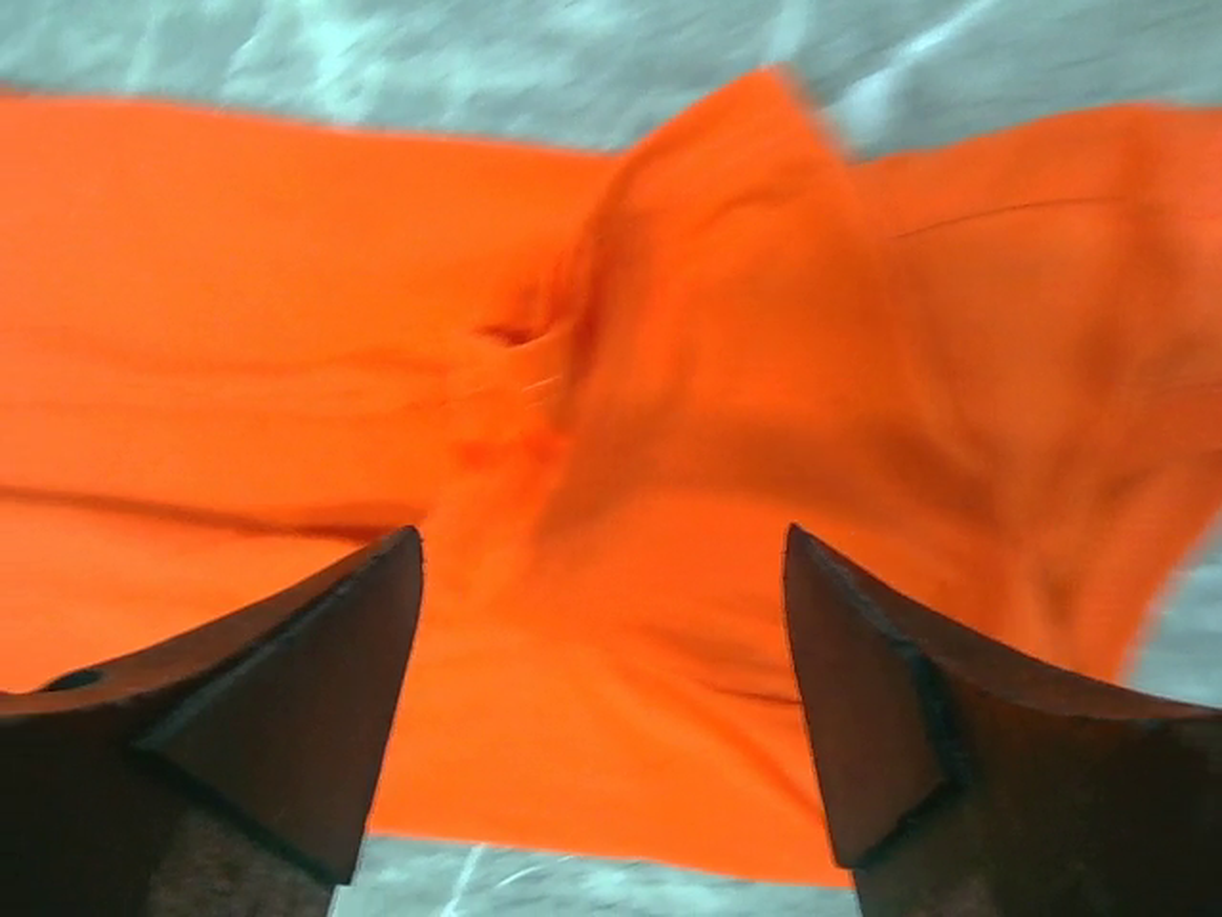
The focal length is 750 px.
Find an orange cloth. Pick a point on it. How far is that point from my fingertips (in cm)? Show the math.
Where the fingertips would meet: at (599, 548), depth ≈ 14.9 cm
Orange cloth: at (291, 342), depth ≈ 21.4 cm
Forward = object depth - fingertip depth = 21.4 - 14.9 = 6.5 cm
Right of the fingertips ≈ -9.0 cm
Down from the fingertips ≈ -5.0 cm
Straight-line distance = √(forward² + right² + down²) = √(6.5² + (-9.0)² + (-5.0)²) = 12.2 cm
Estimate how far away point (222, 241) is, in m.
0.209
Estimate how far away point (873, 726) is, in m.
0.094
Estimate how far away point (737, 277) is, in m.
0.204
